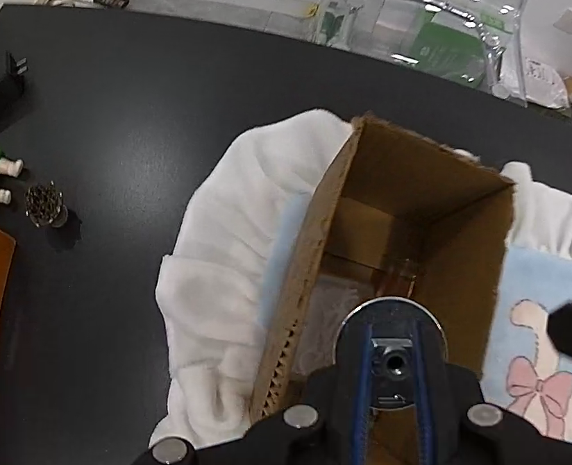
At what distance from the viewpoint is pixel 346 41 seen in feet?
2.708

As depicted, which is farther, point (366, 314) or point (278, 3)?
point (278, 3)

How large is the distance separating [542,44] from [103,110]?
1339mm

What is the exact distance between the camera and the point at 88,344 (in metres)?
0.332

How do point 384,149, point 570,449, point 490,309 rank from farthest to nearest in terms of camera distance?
point 384,149 → point 490,309 → point 570,449

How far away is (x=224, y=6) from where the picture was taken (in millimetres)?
1344

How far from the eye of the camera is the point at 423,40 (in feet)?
3.648

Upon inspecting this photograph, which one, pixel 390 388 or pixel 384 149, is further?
pixel 384 149

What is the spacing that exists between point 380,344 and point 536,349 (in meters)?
0.302

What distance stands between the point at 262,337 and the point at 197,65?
27.3cm

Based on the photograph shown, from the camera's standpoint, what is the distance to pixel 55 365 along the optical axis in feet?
1.068

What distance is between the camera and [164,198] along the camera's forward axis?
37.0cm

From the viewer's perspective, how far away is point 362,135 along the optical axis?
243 millimetres

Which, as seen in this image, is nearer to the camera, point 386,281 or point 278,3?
point 386,281

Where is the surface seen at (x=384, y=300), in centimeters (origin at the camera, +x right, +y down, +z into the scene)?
(3.2, 2.2, 13.6)

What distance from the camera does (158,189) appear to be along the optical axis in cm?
37.2

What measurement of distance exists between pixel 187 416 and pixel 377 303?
0.225 meters

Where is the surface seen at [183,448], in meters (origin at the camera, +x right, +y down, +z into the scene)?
(-0.022, 0.041, 0.073)

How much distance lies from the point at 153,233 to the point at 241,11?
4.068ft

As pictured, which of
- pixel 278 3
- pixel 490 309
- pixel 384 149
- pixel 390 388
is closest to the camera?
pixel 390 388

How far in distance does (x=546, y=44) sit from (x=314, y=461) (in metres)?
1.485

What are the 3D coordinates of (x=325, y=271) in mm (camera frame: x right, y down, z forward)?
(31, 31, 337)

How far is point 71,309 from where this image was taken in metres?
0.340
